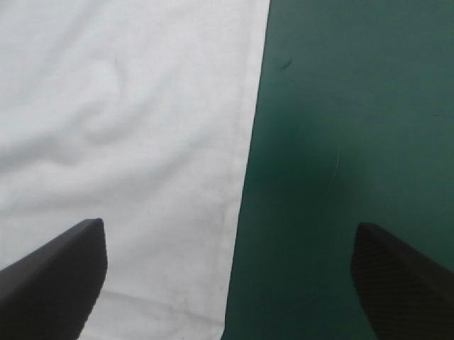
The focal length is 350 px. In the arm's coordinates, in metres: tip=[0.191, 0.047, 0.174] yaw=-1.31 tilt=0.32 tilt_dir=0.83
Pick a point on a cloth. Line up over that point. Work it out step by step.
Cloth: pixel (128, 95)
Going straight down, the gripper lands at: (255, 191)
Error right in the image ≈ -0.083 m
Error up in the image ≈ 0.058 m
Image right, in the arm's axes = (cos(yaw), sin(yaw)) = (cos(-1.31), sin(-1.31)) = (0.258, -0.966)
Image up, in the arm's axes = (-sin(yaw), cos(yaw)) = (0.966, 0.258)
Move = error right × image right + error up × image up = -0.083 × (0.258, -0.966) + 0.058 × (0.966, 0.258) = (0.035, 0.095) m
Goal = tip + move = (0.191, 0.047) + (0.035, 0.095) = (0.226, 0.142) m
Distance to move = √(0.035² + 0.095²) = 0.101 m
Lined up before the move (within 0.02 m)? 0.101 ≥ 0.02, so no
